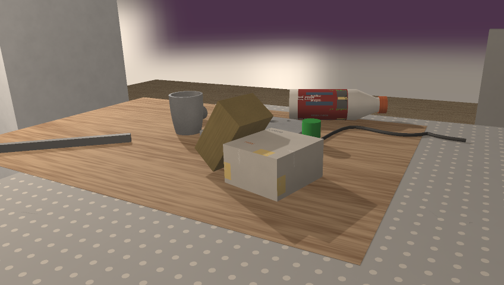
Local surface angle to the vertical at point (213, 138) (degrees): 0
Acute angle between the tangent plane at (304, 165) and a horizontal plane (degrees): 90
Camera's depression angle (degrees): 18
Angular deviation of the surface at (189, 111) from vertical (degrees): 3
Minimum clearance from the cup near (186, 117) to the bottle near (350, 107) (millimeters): 150
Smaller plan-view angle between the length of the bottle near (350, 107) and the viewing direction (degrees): 82
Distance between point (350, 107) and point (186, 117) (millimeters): 277
